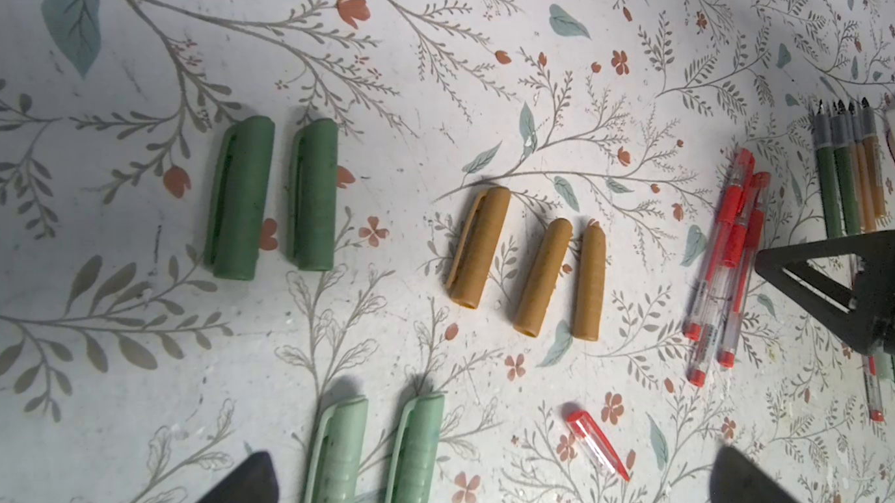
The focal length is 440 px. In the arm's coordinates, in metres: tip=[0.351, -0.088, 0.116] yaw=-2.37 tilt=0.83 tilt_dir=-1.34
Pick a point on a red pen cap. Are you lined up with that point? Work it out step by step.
Red pen cap: pixel (583, 425)
Spot straight below the gripper: (371, 404)
Offset right in the picture ≈ 0.111 m
Offset up in the picture ≈ -0.018 m
Picture right, in the arm's axes = (cos(yaw), sin(yaw)) = (cos(-2.37), sin(-2.37)) = (-0.717, -0.697)
Picture up, in the arm's axes = (-sin(yaw), cos(yaw)) = (0.697, -0.717)
Move = offset right · picture right + offset up · picture up = 0.111 · (-0.717, -0.697) + (-0.018) · (0.697, -0.717) = (-0.092, -0.064) m
Goal = tip + move = (0.351, -0.088) + (-0.092, -0.064) = (0.259, -0.152) m
Length of the move = √((-0.092)² + (-0.064)²) = 0.112 m
Lined up (within 0.02 m)? 0.112 ≥ 0.02, so no
